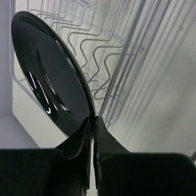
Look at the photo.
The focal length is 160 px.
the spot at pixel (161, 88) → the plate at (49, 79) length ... 19.0 cm
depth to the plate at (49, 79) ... 19.2 cm
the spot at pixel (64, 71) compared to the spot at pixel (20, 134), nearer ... the spot at pixel (64, 71)
